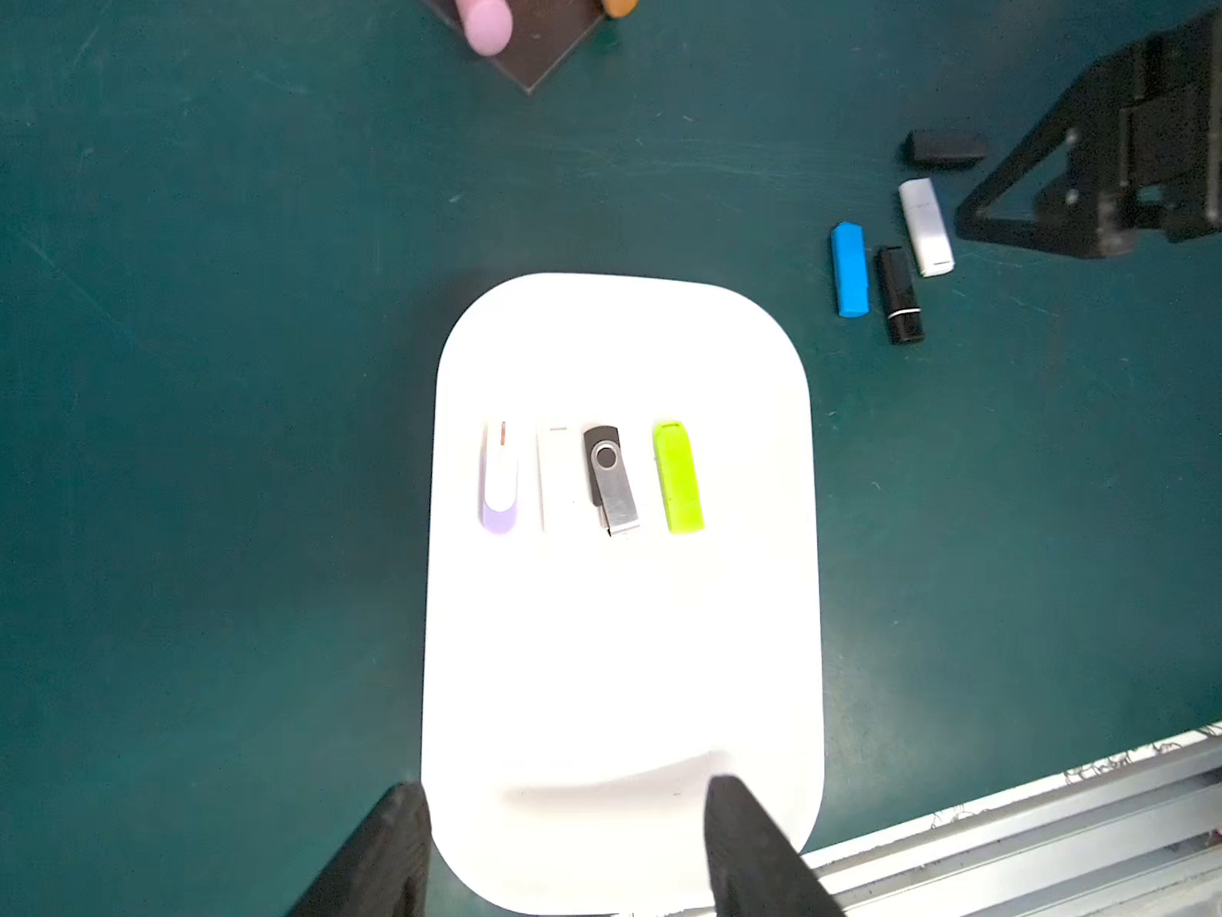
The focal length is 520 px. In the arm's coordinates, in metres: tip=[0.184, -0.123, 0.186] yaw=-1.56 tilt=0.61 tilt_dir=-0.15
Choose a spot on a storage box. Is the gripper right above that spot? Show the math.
Storage box: pixel (625, 673)
Where the gripper would land: (533, 629)
Offset right in the picture: about 0.048 m
Offset up in the picture: about -0.023 m
Picture right, in the arm's axes = (cos(yaw), sin(yaw)) = (cos(-1.56), sin(-1.56)) = (0.011, -1.000)
Picture up, in the arm's axes = (-sin(yaw), cos(yaw)) = (1.000, 0.011)
Move = offset right * picture right + offset up * picture up = 0.048 * (0.011, -1.000) + (-0.023) * (1.000, 0.011) = (-0.022, -0.048) m
Goal = tip + move = (0.184, -0.123) + (-0.022, -0.048) = (0.162, -0.171) m
Length of the move = sqrt((-0.022)^2 + (-0.048)^2) = 0.053 m
Lined up (within 0.02 m)? 0.053 >= 0.02, so no
